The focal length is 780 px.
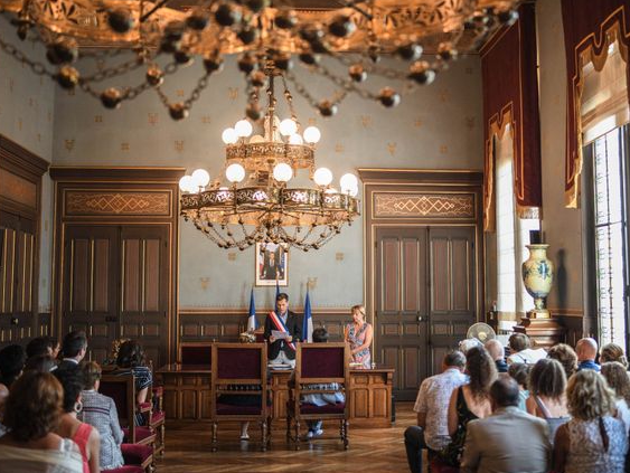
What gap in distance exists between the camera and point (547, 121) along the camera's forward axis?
986 cm

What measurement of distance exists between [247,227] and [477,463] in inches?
359

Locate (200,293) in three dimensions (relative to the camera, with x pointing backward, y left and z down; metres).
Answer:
(-12.34, 1.80, 0.90)

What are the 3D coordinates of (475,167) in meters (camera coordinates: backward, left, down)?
(-12.70, -2.62, -1.14)

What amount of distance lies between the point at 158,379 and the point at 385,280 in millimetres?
4151

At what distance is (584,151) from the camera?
8.98 metres

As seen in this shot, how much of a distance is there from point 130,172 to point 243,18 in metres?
9.45

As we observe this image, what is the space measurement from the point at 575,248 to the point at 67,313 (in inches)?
304

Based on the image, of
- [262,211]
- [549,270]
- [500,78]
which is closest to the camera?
[262,211]

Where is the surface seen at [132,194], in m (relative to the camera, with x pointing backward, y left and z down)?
(-12.45, 2.91, -0.68)

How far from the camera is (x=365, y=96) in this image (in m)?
4.01

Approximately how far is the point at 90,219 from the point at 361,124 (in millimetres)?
4614

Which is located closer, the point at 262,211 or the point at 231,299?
the point at 262,211

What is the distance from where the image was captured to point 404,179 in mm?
12557

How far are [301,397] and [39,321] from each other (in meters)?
5.26

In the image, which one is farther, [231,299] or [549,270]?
[231,299]

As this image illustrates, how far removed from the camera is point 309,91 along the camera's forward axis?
12481mm

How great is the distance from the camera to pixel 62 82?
3.43m

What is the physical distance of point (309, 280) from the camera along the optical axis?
1240cm

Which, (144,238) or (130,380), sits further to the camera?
(144,238)

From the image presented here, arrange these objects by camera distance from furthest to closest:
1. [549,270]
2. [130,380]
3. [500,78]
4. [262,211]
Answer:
[500,78] → [549,270] → [262,211] → [130,380]

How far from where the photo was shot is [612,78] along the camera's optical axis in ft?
26.3

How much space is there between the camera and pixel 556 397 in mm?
4301
